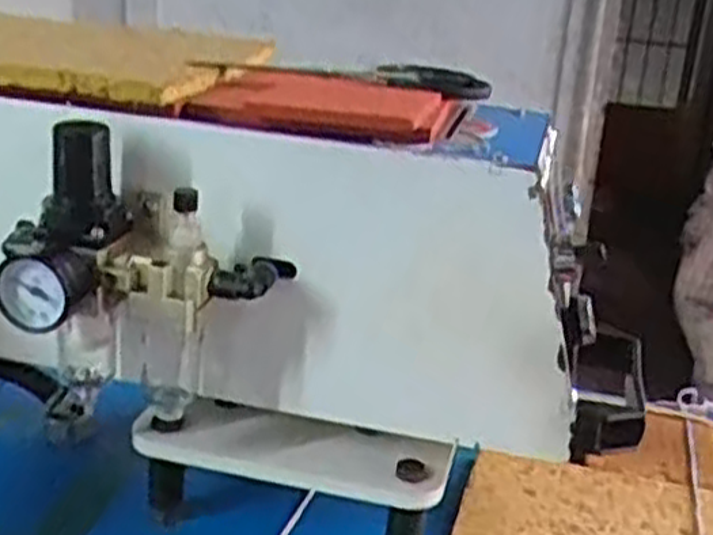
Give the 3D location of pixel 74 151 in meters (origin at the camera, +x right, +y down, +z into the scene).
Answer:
(-0.141, -0.058, 0.475)

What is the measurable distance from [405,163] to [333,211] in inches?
1.79

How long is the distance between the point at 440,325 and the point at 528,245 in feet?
0.213

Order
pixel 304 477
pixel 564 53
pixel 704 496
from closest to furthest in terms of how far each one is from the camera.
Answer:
1. pixel 304 477
2. pixel 704 496
3. pixel 564 53

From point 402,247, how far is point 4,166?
0.230 m

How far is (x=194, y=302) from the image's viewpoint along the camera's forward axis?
19.00 inches

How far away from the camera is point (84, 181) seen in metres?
0.483

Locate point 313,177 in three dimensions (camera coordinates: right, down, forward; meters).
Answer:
(-0.023, -0.047, 0.493)

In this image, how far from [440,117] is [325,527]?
24.4 centimetres

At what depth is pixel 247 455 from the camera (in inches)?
21.48

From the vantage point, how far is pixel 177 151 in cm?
50.5

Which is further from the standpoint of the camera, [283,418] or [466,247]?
[283,418]

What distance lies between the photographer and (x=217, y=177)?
505mm

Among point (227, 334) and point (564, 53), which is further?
point (564, 53)

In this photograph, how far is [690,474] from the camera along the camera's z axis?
679 millimetres

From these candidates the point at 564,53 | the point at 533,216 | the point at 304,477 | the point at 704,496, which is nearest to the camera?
the point at 533,216

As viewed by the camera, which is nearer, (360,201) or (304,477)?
(360,201)

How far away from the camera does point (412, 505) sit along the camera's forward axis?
1.773 feet

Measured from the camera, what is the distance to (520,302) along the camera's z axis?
1.595ft

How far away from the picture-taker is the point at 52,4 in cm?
154.0

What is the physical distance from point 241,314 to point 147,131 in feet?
0.371

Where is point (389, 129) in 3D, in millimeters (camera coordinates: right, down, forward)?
(17, -71, 487)

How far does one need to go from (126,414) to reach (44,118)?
8.97 inches
